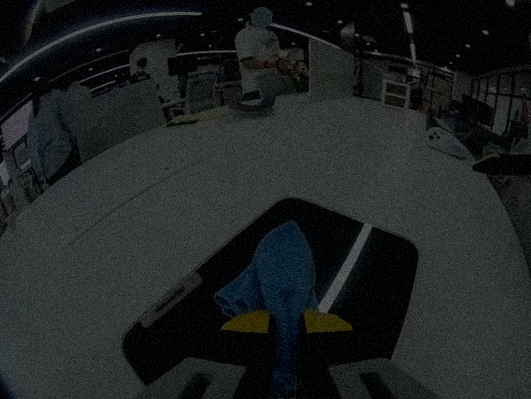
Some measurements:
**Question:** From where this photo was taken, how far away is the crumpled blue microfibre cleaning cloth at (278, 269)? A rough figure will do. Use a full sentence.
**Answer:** Along the camera's viewing axis, the crumpled blue microfibre cleaning cloth at (278, 269) is 12 cm out.

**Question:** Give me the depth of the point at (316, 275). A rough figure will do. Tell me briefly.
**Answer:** The point at (316, 275) sits 15 cm from the camera.

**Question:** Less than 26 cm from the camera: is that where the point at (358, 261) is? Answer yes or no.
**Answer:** Yes

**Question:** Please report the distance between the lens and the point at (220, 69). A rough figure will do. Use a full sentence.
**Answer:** The point at (220, 69) has a depth from the camera of 481 cm.

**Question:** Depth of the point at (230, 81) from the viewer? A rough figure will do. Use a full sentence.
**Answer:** Looking through the camera, the point at (230, 81) is about 479 cm away.

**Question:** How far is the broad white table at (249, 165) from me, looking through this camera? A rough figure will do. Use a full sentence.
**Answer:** The broad white table at (249, 165) appears at a camera distance of 34 cm.

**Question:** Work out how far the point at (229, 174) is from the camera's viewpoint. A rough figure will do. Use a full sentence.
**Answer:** The camera sees the point at (229, 174) at a depth of 32 cm.

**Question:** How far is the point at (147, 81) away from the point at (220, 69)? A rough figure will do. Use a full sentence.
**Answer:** The real-world distance between the point at (147, 81) and the point at (220, 69) is approximately 506 cm.

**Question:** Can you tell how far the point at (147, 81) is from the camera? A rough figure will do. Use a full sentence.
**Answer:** The camera is separated from the point at (147, 81) by 79 cm.

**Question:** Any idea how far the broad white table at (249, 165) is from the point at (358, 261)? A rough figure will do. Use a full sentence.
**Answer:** The distance separating the broad white table at (249, 165) and the point at (358, 261) is roughly 23 cm.

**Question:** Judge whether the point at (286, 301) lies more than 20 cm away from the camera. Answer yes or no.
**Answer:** No

